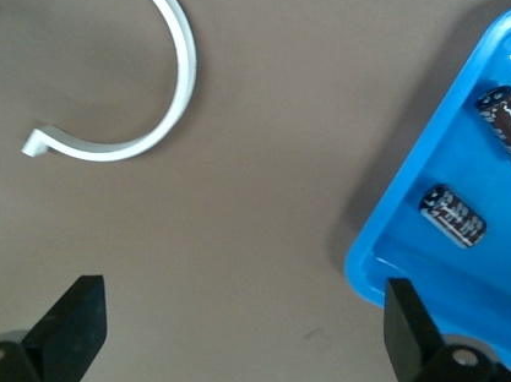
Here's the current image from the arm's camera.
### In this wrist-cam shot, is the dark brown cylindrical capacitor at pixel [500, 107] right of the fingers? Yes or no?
Yes.

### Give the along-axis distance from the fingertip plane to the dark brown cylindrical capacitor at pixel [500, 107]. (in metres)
Roughly 0.177 m.

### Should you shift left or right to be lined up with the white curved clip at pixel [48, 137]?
Left.

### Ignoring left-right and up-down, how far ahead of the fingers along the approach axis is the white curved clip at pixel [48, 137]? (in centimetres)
Roughly 22.4 cm.

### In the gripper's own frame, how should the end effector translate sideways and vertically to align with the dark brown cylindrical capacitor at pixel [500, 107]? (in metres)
0.170 m to the right, 0.059 m up.

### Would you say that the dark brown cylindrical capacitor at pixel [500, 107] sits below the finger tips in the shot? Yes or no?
No.

